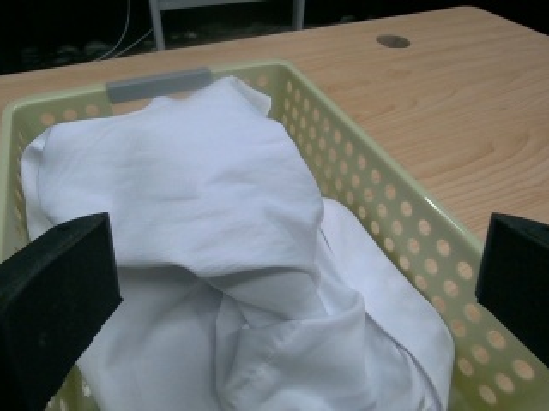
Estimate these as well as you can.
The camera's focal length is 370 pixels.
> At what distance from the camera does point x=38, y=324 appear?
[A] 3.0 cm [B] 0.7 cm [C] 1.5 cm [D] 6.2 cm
D
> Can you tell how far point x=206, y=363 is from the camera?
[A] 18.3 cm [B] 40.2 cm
A
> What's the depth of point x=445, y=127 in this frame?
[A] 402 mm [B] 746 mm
A
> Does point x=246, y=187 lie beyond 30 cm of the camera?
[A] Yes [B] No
B
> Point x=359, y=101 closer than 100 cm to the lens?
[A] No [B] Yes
B
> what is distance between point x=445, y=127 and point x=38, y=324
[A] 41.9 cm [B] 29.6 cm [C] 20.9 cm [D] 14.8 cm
A
